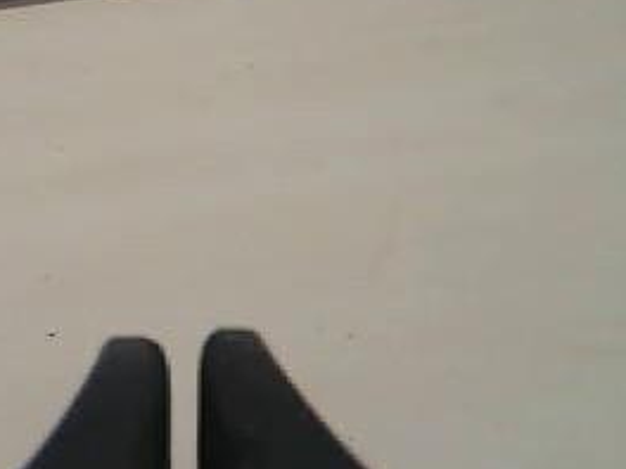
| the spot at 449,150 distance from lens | 520 millimetres |
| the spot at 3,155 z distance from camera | 536 millimetres |
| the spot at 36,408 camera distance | 401 millimetres |
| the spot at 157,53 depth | 612 millimetres |
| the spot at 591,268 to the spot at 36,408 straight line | 207 millimetres |
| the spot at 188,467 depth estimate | 377 millimetres |
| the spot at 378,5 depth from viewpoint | 642 millimetres |
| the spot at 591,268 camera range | 450 millimetres |
